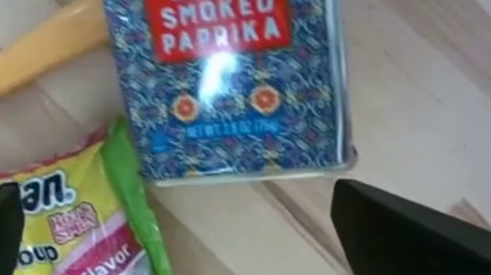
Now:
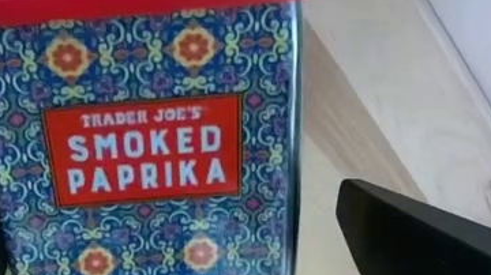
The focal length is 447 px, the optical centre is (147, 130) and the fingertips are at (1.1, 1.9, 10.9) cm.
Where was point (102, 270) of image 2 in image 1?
[190, 113]
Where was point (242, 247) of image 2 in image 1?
[298, 92]
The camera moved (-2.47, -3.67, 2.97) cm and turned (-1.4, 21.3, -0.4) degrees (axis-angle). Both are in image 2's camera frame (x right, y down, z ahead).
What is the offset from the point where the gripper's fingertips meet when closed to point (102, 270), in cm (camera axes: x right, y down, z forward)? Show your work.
Match in image 1: (190, 113)
Lens distortion: small
With the camera's turn undone = (190, 113) rotated by (1.4, -21.3, 0.4) degrees = (21, 101)
Disparity in y = 101 - 270 = -169 px
Pixels from centre = 101 - 130 = -29 px
Depth = (focal length × move down - pixels from centre × move ahead) / disparity = (447 × (-3.67) - (-29) × 2.97) / (-169) = (-1640.49 - (-86.13)) / (-169) = -1554.36 / (-169) = 9.2 cm
Right of the camera = (x - centre x) × depth / focal length = (102 - 147) × 9.2 / 447 = -0.9 cm
Down from the camera = (y - centre y) × depth / focal length = (270 - 130) × 9.2 / 447 = 2.9 cm
Offset = (right, down, depth) - fingertips = (-0.9, 2.9, 9.2) - (1.1, 1.9, 10.9) = (-2.0, 1.0, -1.7) cm
If I closed now, would that point be between the fingertips? yes
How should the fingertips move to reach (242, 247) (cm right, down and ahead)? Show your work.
Match in image 1: (298, 92)
Lens distortion: small
With the camera's turn undone = (298, 92) rotated by (1.4, -21.3, 0.4) degrees = (127, 84)
Disparity in y = 84 - 247 = -163 px
Pixels from centre = 84 - 130 = -46 px
Depth = (focal length × move down - pixels from centre × move ahead) / disparity = (447 × (-3.67) - (-46) × 2.97) / (-163) = (-1640.49 - (-136.62)) / (-163) = -1503.87 / (-163) = 9.2 cm
Right of the camera = (x - centre x) × depth / focal length = (242 - 147) × 9.2 / 447 = 2.0 cm
Down from the camera = (y - centre y) × depth / focal length = (247 - 130) × 9.2 / 447 = 2.4 cm
Offset = (right, down, depth) - fingertips = (2.0, 2.4, 9.2) - (1.1, 1.9, 10.9) = (0.9, 0.5, -1.7) cm
If I closed now, would that point be between the fingertips? yes
